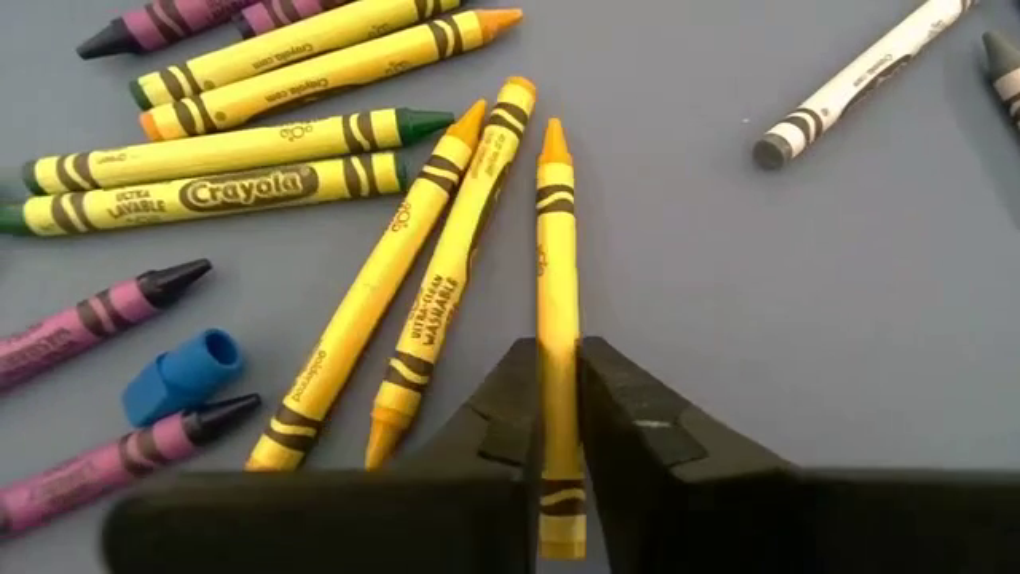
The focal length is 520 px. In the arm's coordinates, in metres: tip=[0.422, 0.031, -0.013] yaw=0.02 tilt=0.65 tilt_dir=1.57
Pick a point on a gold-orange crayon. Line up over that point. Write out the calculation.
Gold-orange crayon: pixel (555, 239)
Where the gripper would land: (561, 373)
Error right in the image ~ -0.001 m
Error up in the image ~ 0.028 m
Image right, in the arm's axes = (cos(yaw), sin(yaw)) = (cos(0.02), sin(0.02)) = (1.000, 0.020)
Image up, in the arm's axes = (-sin(yaw), cos(yaw)) = (-0.020, 1.000)
Move = error right * image right + error up * image up = -0.001 * (1.000, 0.020) + 0.028 * (-0.020, 1.000) = (-0.002, 0.028) m
Target = tip + move = (0.422, 0.031) + (-0.002, 0.028) = (0.420, 0.059) m
Distance to move = sqrt((-0.002)**2 + 0.028**2) = 0.028 m
Lined up already (within 0.02 m)? 0.028 >= 0.02, so no
